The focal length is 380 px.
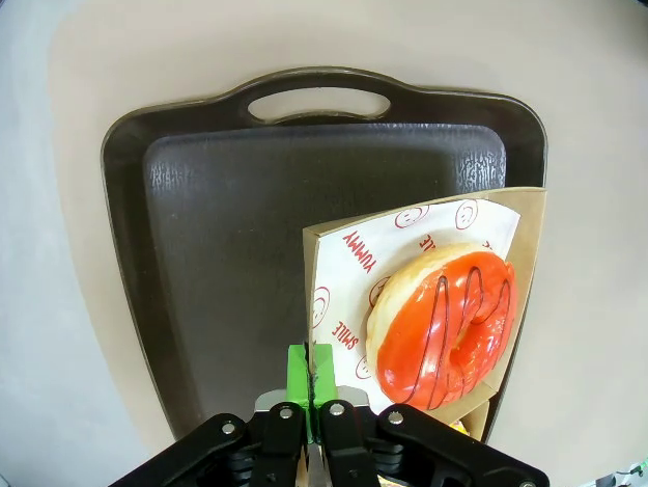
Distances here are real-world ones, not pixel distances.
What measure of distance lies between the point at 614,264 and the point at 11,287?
56.7 centimetres

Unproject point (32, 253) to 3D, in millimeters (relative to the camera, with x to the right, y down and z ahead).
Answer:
(-265, 8, 269)

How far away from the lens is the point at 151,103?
229 millimetres

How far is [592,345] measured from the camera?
284 mm

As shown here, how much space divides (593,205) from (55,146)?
1.403 feet

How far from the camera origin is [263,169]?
24.0cm

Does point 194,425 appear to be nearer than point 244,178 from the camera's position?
No

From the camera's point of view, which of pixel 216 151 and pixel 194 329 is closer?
pixel 216 151

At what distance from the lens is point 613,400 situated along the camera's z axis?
0.311m

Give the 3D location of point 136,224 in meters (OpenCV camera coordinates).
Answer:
(-0.133, -0.014, 0.244)

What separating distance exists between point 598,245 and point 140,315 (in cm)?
36.8

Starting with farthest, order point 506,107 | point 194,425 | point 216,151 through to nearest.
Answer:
point 194,425 → point 216,151 → point 506,107

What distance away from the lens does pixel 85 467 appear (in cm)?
37.3

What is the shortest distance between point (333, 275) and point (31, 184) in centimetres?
28.2

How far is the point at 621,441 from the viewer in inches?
13.40

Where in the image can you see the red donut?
(448,324)

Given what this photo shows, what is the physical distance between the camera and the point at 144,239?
0.252m

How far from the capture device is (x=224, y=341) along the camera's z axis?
0.929ft

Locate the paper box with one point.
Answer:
[525, 255]
